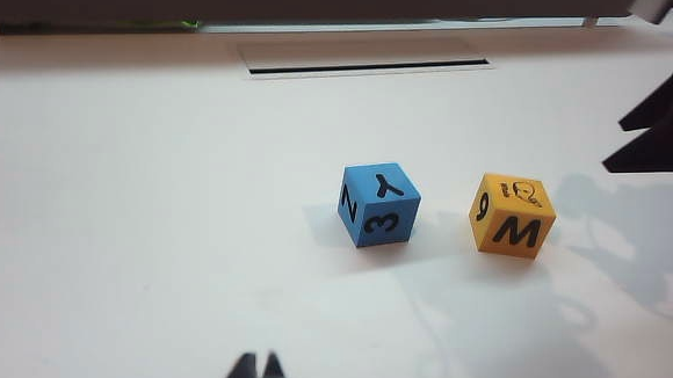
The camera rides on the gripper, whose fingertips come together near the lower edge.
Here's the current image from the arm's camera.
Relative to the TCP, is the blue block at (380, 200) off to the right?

yep

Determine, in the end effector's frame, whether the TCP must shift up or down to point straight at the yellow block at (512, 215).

down

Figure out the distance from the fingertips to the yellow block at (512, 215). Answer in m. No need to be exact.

around 0.38 m

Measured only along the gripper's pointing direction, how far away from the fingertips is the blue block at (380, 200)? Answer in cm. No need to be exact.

around 29 cm

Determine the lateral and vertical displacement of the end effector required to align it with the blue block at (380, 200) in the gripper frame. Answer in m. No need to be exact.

right: 0.06 m and down: 0.15 m

